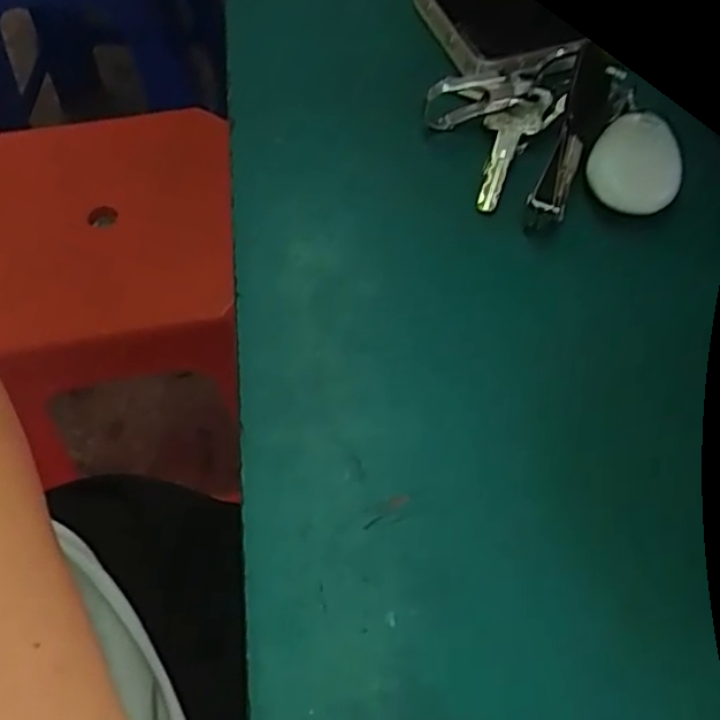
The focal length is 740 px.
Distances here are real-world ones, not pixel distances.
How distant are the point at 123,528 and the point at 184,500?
0.035 metres

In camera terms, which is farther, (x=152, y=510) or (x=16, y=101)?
(x=16, y=101)

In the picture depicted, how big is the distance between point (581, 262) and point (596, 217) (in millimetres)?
20

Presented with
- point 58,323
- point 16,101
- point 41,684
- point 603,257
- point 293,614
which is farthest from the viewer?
point 16,101

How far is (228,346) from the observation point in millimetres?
613

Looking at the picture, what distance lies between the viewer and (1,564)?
202mm

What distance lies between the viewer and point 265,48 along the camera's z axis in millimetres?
473

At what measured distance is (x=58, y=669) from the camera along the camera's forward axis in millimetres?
190

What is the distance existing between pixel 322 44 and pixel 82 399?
82.1cm

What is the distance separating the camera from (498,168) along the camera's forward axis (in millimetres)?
311

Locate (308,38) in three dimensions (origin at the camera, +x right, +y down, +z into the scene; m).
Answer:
(-0.030, -0.185, 0.429)

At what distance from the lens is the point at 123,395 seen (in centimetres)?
110.7

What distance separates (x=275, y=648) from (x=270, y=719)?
0.019 meters

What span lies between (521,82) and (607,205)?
0.066 m

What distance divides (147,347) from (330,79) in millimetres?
264

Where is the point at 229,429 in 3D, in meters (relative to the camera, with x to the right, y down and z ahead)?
(-0.178, 0.095, 1.015)

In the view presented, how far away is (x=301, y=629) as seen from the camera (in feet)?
0.740

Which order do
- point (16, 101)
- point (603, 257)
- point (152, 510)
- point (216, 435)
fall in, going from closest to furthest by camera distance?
point (603, 257)
point (152, 510)
point (216, 435)
point (16, 101)

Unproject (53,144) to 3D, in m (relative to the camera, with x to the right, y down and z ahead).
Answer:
(-0.278, -0.196, 0.675)

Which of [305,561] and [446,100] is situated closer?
[305,561]

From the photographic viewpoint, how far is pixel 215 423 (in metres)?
1.035

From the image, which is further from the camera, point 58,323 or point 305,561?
point 58,323

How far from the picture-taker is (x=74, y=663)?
0.196 meters
